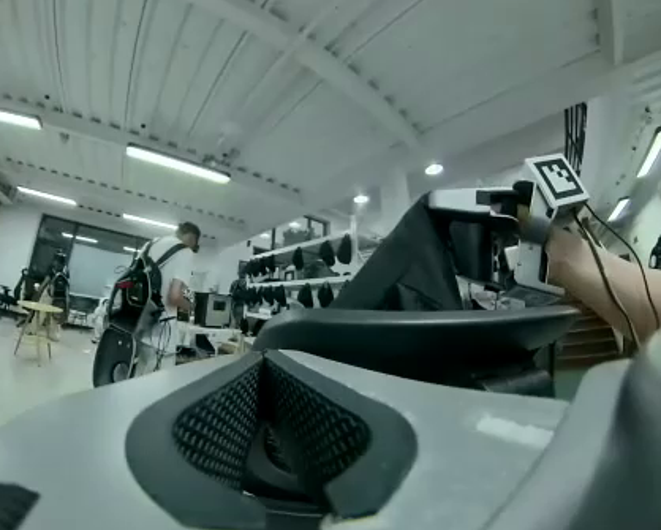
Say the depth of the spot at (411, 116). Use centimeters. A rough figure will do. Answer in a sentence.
Looking through the camera, the spot at (411, 116) is about 210 centimeters away.
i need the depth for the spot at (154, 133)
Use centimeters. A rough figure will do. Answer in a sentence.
From the lens, the spot at (154, 133) is about 194 centimeters away.
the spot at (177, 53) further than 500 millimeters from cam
Yes.
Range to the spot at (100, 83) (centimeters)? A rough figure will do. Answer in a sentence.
The distance from the camera to the spot at (100, 83) is 110 centimeters.
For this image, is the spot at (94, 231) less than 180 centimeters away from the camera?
No.
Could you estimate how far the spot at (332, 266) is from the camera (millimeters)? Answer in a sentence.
The distance from the camera to the spot at (332, 266) is 2434 millimeters.
